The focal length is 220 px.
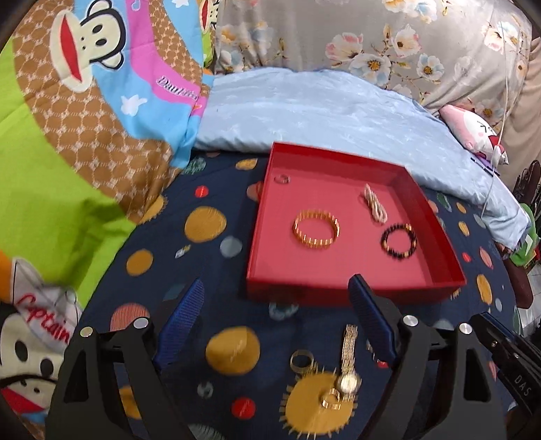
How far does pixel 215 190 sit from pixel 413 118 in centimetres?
95.4

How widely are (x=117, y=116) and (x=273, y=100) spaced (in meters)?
0.412

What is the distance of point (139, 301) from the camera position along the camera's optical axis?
18.1 cm

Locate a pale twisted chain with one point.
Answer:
(375, 202)

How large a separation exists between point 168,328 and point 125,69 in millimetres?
485

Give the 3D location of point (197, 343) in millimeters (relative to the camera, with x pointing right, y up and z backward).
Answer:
(-66, -111, -162)

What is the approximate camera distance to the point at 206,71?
0.638 m

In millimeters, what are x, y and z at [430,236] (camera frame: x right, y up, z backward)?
(226, -24, -243)

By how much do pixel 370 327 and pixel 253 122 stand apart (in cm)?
42.1

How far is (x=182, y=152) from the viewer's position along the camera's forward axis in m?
0.352

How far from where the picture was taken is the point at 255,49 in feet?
2.733

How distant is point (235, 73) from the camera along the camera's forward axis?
74.4 centimetres

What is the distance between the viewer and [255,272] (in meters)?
0.220

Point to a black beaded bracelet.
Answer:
(399, 241)

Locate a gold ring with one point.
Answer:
(302, 360)

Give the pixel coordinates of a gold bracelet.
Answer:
(316, 228)

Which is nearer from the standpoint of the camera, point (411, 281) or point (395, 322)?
point (395, 322)

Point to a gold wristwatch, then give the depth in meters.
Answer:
[348,366], 0.154 meters

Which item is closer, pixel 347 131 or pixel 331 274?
pixel 331 274

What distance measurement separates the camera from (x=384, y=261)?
0.790 ft

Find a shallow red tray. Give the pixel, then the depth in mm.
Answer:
[335,268], 230 mm

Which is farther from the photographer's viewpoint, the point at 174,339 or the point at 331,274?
the point at 331,274

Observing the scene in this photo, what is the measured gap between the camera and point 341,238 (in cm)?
26.3
